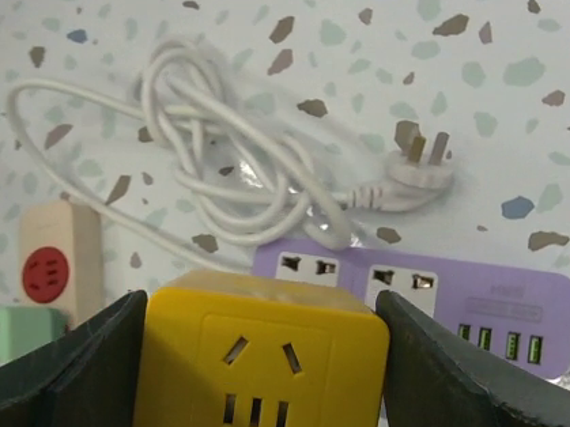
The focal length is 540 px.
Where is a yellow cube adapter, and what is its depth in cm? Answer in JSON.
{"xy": [260, 381], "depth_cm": 12.2}
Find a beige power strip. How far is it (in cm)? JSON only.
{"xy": [60, 231], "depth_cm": 34.3}
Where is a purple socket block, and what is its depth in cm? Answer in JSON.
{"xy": [502, 299], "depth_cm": 24.9}
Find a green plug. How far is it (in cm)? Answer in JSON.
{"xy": [8, 333], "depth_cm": 28.0}
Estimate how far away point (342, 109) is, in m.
0.324
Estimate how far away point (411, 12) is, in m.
0.320
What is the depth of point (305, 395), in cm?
12.2
